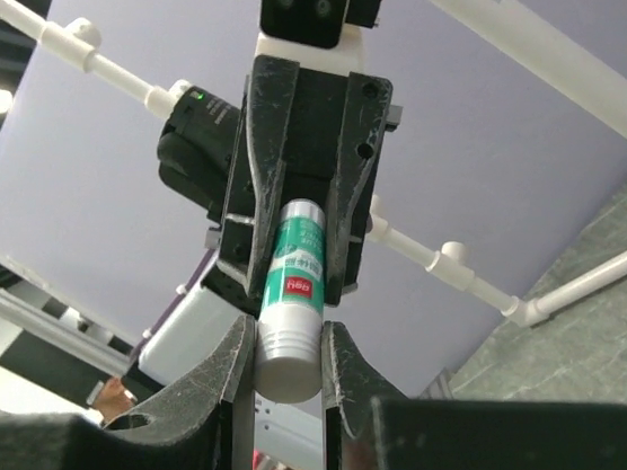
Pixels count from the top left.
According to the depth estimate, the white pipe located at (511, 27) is 0.274 m from the camera.
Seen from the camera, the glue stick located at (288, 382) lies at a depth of 0.132 m.
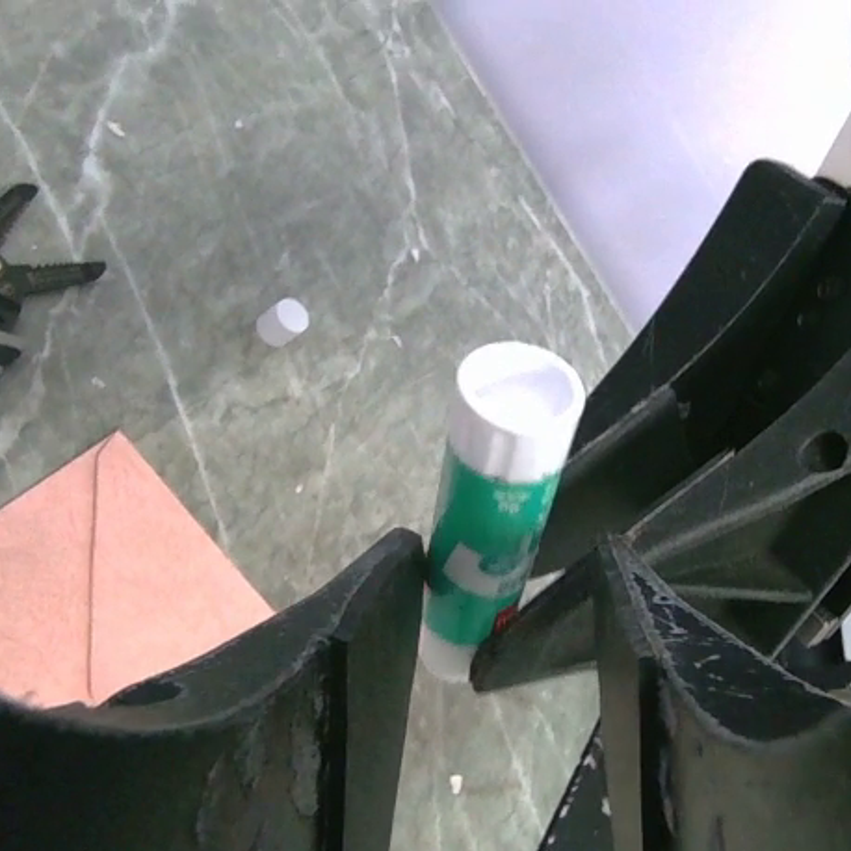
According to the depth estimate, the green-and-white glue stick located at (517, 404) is 0.117 m from the camera.
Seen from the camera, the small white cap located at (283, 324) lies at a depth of 0.422 m.
